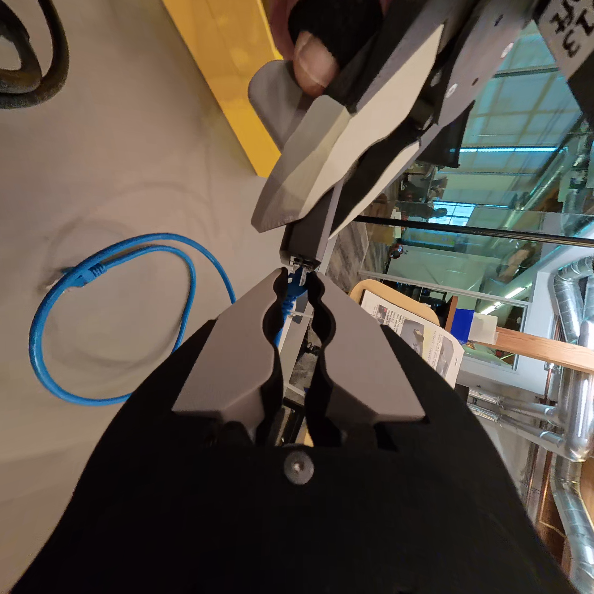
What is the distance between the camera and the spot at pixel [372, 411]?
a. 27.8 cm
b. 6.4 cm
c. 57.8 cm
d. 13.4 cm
b
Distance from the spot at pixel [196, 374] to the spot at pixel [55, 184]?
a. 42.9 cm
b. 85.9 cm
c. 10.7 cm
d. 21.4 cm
d
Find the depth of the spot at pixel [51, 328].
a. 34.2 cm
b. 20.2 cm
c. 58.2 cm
b
